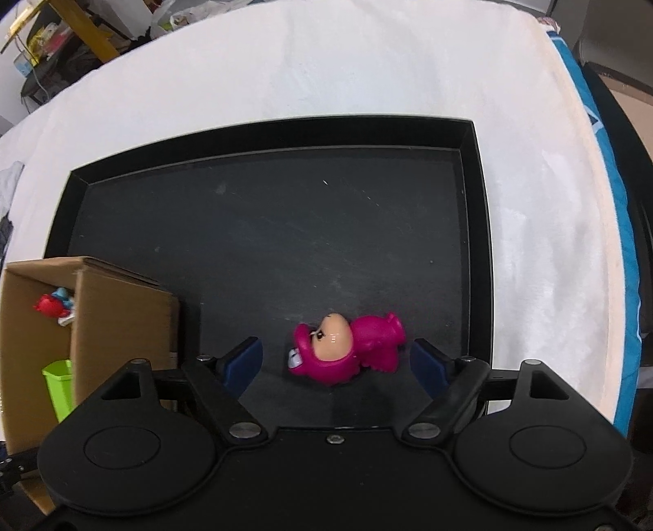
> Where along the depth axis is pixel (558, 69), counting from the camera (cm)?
20.2 cm
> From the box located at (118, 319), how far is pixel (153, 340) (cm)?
3.4 cm
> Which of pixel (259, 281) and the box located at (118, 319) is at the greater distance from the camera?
pixel (259, 281)
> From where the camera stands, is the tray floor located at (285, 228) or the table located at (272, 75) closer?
the tray floor
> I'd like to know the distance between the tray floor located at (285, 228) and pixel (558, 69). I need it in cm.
32.8 cm
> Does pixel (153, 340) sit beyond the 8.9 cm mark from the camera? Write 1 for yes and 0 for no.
1
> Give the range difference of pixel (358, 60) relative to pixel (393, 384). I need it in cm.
6.5 cm
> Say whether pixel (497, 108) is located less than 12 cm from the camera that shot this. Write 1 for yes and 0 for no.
0
